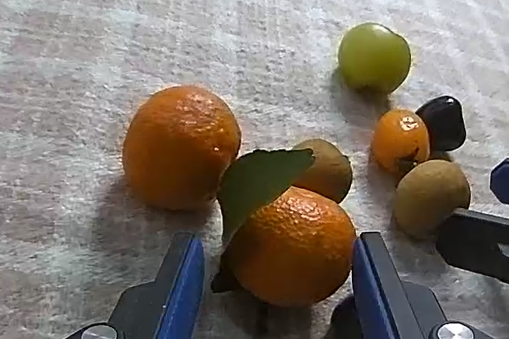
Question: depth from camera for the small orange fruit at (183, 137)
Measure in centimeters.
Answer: 13.3

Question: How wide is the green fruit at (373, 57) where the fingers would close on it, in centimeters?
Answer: 3.5

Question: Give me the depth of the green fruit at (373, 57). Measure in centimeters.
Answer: 21.1

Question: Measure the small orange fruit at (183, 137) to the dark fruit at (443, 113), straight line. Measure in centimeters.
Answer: 12.4

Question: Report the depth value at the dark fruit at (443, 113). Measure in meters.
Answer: 0.205

